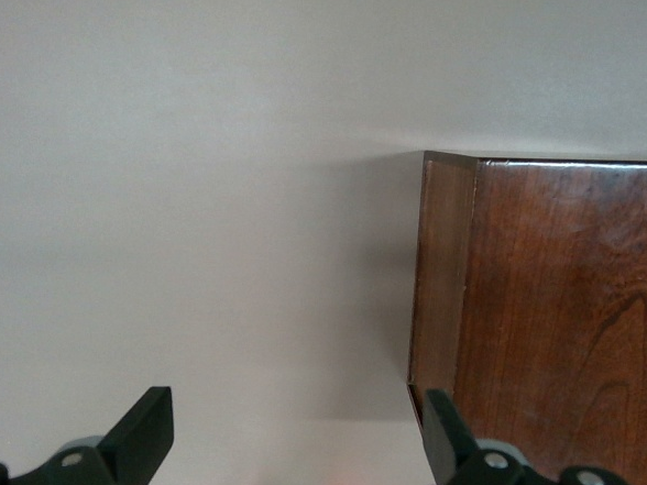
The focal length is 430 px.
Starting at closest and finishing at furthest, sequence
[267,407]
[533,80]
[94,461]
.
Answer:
[94,461], [533,80], [267,407]

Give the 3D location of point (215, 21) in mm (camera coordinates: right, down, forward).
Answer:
(-135, -276, 533)

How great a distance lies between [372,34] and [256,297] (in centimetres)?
38.7

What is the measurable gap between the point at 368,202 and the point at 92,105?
1.260ft

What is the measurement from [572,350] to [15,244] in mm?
710

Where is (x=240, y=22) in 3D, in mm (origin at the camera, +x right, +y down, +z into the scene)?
(-103, -274, 534)

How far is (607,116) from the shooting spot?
1.807 ft

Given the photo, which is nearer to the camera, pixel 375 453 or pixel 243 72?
pixel 243 72

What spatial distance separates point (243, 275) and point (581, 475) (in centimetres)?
54.9

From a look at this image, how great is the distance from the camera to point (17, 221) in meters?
0.598

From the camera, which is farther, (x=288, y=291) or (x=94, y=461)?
(x=288, y=291)

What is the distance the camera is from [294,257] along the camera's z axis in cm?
60.9

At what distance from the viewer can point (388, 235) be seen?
1.966 feet

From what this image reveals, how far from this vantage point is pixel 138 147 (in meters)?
0.567

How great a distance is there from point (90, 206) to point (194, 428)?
377 millimetres

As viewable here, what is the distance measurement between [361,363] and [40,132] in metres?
0.552

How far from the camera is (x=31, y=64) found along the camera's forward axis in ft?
1.793

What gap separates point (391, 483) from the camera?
698 mm

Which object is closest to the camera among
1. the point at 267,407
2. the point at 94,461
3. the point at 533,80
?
the point at 94,461

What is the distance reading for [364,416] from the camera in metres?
0.669

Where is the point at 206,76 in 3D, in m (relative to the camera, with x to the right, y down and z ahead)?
(-0.150, -0.213, 0.549)

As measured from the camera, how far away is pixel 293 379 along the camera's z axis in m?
0.655

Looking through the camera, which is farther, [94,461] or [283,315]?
[283,315]
